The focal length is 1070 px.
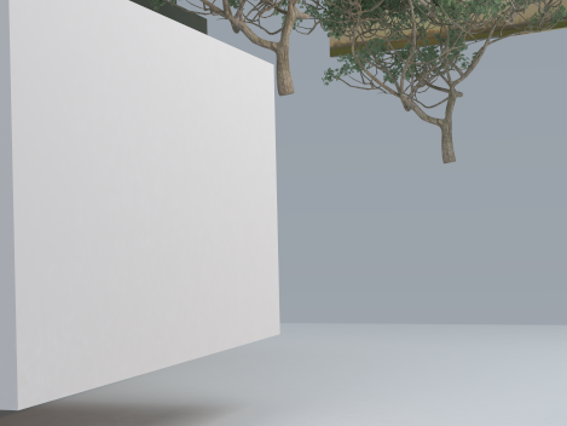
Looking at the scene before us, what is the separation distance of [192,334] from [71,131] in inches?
82.8

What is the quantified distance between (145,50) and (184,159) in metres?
0.89

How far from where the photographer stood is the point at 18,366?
5.36m

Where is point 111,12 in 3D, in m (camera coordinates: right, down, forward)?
(-1.05, -1.22, 6.48)

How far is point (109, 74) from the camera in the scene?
642 centimetres

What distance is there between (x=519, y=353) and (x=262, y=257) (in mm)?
5314

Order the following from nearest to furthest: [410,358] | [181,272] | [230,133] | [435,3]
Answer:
[181,272] → [230,133] → [410,358] → [435,3]

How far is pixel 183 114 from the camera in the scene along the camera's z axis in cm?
746

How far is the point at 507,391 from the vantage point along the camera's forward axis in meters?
10.0

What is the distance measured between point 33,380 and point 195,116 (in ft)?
9.07

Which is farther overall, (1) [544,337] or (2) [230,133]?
(1) [544,337]

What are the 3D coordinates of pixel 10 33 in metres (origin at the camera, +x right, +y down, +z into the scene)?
(-1.39, -0.91, 5.39)

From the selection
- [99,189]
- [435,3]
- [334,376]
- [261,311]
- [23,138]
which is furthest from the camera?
[435,3]

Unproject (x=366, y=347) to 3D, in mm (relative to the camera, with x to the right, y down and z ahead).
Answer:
(1098, 1783, 14143)

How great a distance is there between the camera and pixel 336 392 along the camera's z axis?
10150 millimetres

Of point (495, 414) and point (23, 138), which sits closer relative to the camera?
point (23, 138)

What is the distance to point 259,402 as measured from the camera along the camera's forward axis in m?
9.63

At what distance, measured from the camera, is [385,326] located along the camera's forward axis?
1747 centimetres

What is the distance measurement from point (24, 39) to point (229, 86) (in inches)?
117

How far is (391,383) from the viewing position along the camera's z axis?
1075 centimetres

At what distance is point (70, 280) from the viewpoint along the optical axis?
5.90 m

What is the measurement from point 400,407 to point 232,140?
2.78 metres

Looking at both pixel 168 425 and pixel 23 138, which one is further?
pixel 168 425
